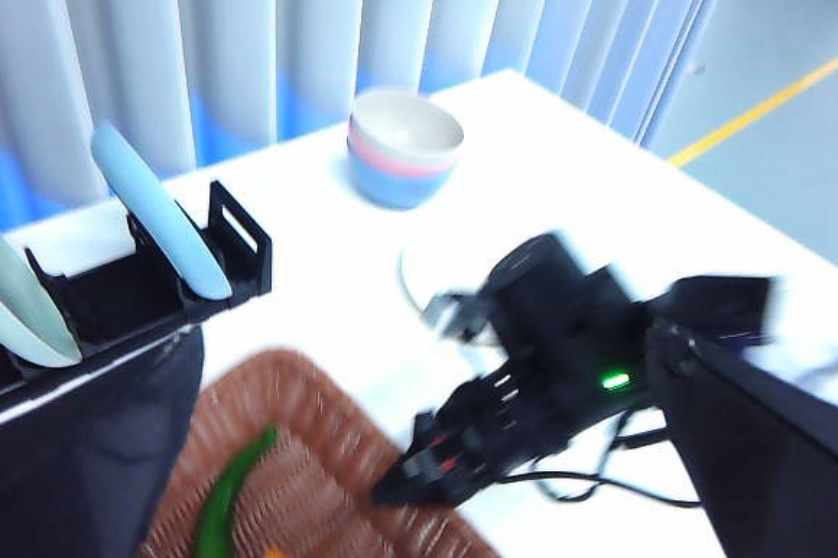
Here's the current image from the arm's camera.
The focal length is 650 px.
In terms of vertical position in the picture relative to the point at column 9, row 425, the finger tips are further up.
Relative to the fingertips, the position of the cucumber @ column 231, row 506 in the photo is lower.
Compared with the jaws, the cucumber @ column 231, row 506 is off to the left.
